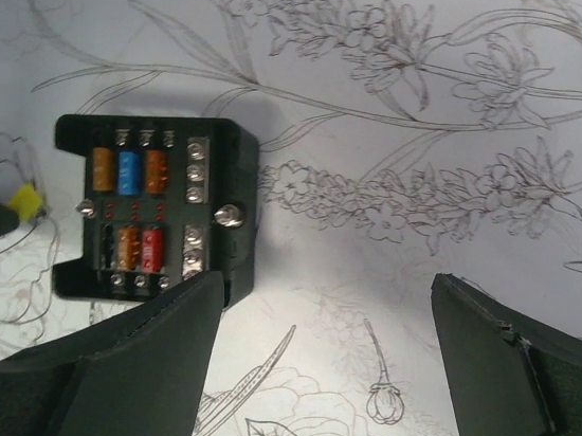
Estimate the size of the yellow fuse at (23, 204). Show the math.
True size ≈ 1.5 cm
Edges: (16, 212), (36, 192)
Size in the image = √((36 - 16)² + (212 - 192)²) = 28 px
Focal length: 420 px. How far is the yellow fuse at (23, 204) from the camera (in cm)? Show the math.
Depth = focal length · true size / size in the image = 420 · 1.5 / 28 = 22.5 cm
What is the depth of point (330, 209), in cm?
21.0
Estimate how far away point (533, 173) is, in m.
0.200
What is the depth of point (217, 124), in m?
0.189
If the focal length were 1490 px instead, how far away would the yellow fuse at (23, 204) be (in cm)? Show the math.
Depth = focal length · true size / size in the image = 1490 · 1.5 / 28 = 79.8 cm
